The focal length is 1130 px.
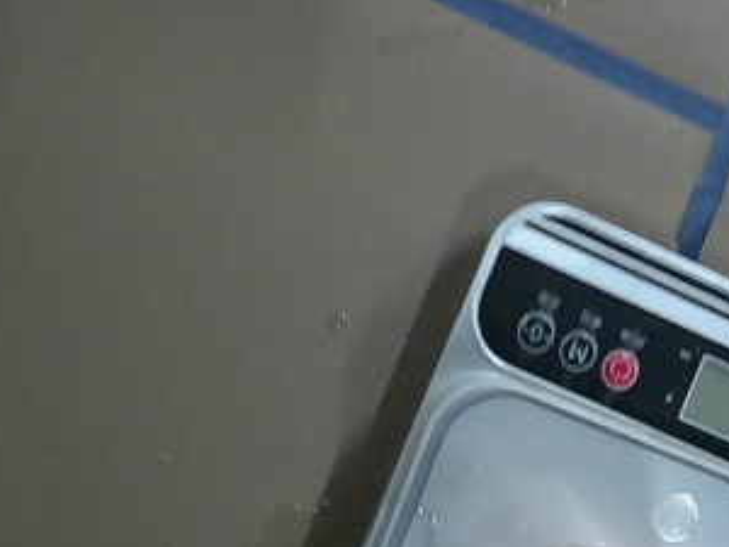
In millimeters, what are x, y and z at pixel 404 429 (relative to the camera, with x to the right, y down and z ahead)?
(13, 50, 359)

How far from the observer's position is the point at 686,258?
36.6 centimetres

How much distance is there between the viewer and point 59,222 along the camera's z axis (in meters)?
0.346

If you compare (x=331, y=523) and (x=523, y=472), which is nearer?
(x=523, y=472)

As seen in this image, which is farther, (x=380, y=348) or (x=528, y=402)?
(x=380, y=348)

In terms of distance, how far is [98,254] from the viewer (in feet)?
1.139

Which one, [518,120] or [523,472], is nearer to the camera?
[523,472]

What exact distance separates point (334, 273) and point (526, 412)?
0.074 m

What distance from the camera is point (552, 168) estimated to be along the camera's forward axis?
36.2cm

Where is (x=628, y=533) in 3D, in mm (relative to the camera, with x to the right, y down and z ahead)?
(79, 78, 335)

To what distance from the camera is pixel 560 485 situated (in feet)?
1.090

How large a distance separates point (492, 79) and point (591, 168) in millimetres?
43

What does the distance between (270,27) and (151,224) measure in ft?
0.231

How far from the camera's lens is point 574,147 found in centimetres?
36.2

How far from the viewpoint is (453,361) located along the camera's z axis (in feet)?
1.116

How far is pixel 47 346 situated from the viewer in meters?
0.346

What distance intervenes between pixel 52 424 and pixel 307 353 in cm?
7.9

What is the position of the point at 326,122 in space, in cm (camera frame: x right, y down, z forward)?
(-1.2, -4.7, 35.4)

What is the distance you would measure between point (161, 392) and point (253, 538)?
0.177 ft

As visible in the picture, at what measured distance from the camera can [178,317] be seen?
0.350 m

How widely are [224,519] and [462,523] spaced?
0.076m
